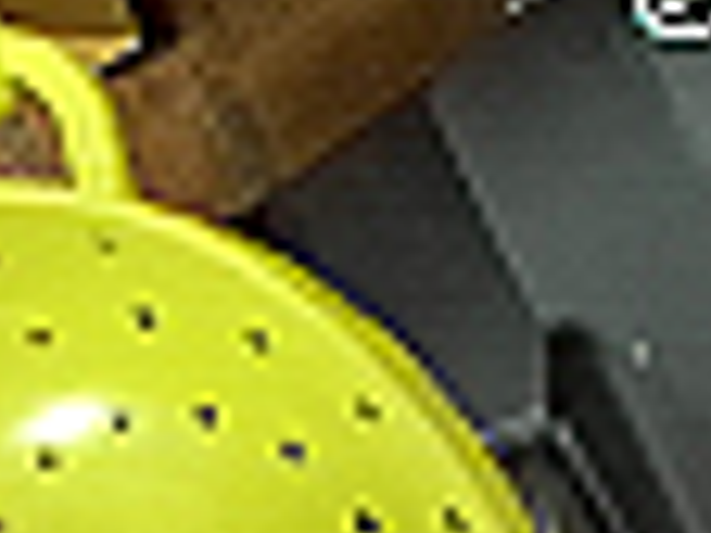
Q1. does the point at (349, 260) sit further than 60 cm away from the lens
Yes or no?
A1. Yes

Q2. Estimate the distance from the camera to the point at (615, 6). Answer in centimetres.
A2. 64.0 cm

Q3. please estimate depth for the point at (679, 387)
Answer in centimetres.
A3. 63.2 cm

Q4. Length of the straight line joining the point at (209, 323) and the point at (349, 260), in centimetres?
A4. 60.6 cm

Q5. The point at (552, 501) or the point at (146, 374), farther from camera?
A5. The point at (552, 501)

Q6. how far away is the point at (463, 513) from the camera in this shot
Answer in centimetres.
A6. 15.8 cm

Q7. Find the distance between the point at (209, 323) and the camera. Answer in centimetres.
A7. 16.5 cm

